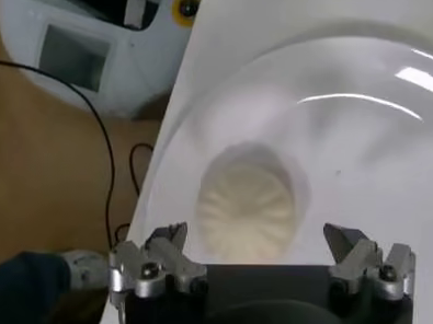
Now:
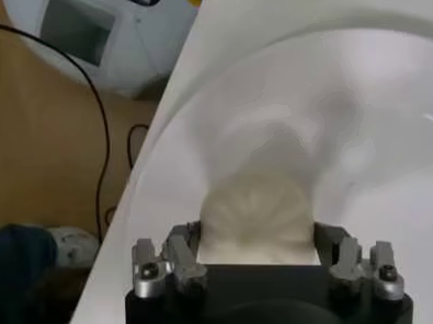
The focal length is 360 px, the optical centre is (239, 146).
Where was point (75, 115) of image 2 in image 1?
[77, 140]
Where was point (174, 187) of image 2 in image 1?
[184, 190]
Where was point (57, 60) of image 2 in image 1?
[57, 90]
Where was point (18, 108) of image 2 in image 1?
[21, 139]
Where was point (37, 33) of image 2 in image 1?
[37, 65]
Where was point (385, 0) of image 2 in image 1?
[352, 10]
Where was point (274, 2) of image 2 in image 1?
[256, 21]
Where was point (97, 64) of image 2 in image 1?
[95, 89]
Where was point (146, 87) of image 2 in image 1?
[144, 107]
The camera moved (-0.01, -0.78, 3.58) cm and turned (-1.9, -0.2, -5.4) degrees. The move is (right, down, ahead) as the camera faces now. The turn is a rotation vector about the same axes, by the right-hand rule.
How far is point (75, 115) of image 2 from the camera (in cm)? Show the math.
In image 1: (77, 140)
Lens distortion: small
With the camera's turn undone = (77, 140) rotated by (1.9, 0.2, 5.4) degrees = (80, 113)
Parallax in x = 80 - 75 = 5 px, too small to triangulate
Estimated depth ≈ 108.4 cm
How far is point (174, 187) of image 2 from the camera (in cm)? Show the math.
In image 1: (184, 190)
Lens distortion: small
With the camera's turn undone = (184, 190) rotated by (1.9, 0.2, 5.4) degrees = (182, 173)
Parallax in y = 173 - 187 = -14 px
Pixels from centre = 173 - 146 = 27 px
Depth = (focal length * move down - pixels from centre * move ahead) / parallax = (360 * (-0.78) - 27 * 3.58) / (-14) = (-280.8 - 96.66) / (-14) = -377.46 / (-14) = 27.0 cm
